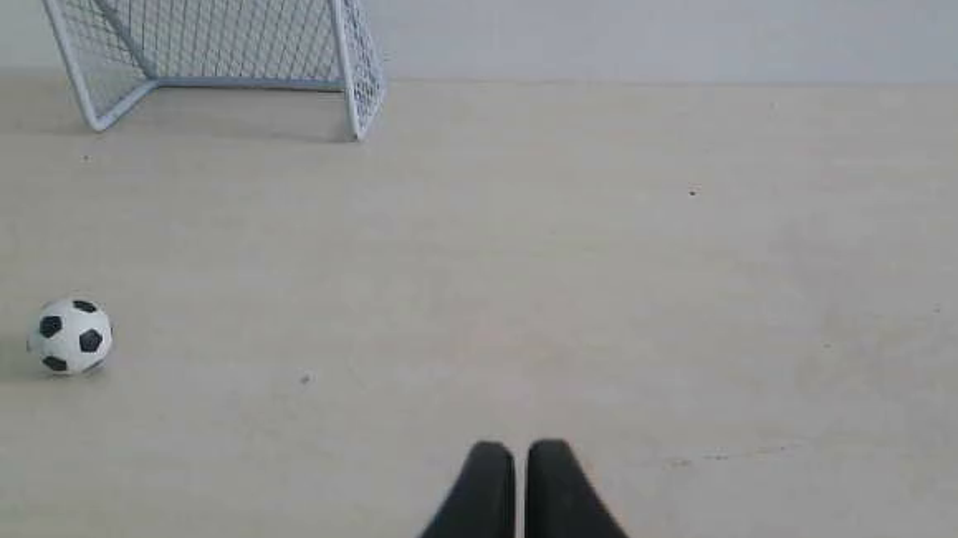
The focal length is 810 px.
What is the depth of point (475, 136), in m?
0.603
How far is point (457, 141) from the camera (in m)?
0.596
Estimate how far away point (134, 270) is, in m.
0.470
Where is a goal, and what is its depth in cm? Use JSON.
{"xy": [212, 35], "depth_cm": 64.7}
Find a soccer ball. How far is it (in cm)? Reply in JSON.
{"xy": [71, 336], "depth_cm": 38.0}
